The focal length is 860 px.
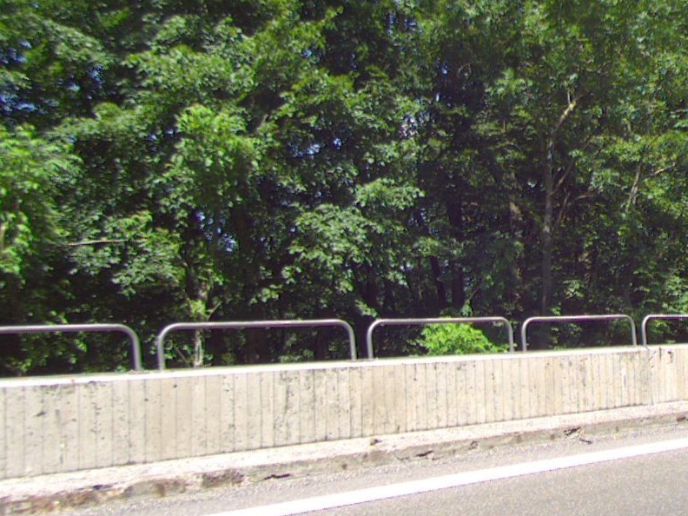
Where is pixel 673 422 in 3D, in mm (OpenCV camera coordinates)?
(3759, 1817, 9336)

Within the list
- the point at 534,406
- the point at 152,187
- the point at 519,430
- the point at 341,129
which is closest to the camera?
the point at 519,430

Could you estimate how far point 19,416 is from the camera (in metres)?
7.03

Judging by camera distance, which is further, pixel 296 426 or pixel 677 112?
pixel 677 112

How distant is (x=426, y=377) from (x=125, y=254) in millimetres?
6951

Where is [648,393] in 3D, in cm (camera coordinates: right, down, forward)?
(382, 164, 1035)

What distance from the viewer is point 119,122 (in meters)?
14.6

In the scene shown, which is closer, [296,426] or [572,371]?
[296,426]

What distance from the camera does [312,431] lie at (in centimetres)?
814

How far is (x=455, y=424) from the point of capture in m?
8.78

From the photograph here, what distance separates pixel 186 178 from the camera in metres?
12.3

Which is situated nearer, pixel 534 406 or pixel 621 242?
pixel 534 406

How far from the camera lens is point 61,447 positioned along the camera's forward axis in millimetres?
7147

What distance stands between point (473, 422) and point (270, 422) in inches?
89.3

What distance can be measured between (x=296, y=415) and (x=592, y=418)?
127 inches

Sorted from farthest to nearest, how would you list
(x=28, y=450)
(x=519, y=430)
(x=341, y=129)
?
(x=341, y=129) → (x=519, y=430) → (x=28, y=450)

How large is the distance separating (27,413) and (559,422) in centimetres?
492

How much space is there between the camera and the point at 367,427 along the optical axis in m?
8.42

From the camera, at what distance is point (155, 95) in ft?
44.4

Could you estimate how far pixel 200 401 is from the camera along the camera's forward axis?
7.68m

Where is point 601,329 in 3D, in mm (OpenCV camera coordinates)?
(5724, 1527, 18524)

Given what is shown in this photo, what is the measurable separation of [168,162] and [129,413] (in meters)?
5.55

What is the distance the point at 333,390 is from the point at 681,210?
53.3 ft
